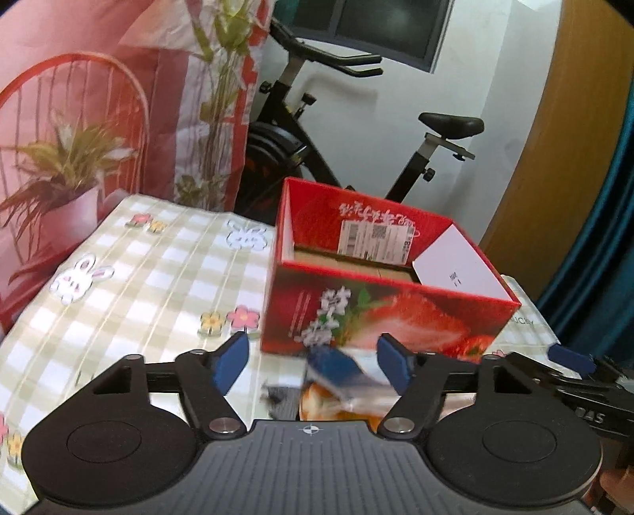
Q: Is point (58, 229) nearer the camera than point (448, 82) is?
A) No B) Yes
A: B
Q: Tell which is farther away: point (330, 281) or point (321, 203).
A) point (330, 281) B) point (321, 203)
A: B
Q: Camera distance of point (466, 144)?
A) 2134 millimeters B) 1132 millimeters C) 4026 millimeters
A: B
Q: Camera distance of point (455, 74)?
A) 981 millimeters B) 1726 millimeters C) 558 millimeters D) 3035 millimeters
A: A
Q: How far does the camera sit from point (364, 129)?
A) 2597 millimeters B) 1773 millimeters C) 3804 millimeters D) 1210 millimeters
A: D
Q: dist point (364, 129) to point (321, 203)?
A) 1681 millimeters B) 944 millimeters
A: B
